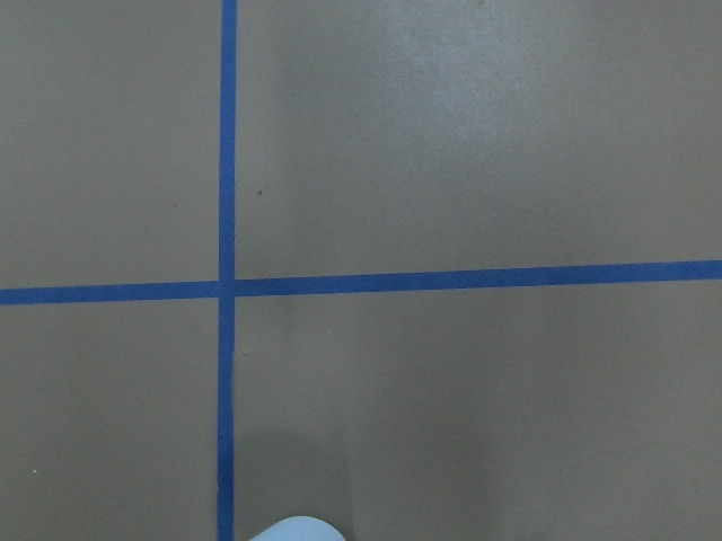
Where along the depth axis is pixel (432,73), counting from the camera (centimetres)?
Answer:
31 cm or so.
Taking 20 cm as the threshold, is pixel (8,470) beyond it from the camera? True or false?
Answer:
true
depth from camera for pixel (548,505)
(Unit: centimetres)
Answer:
Roughly 27 cm.
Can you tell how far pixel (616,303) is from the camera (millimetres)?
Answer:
The camera is 280 mm from pixel (616,303).
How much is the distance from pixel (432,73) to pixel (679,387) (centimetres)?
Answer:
Looks like 22 cm.
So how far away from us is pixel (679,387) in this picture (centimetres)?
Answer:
27 cm or so.
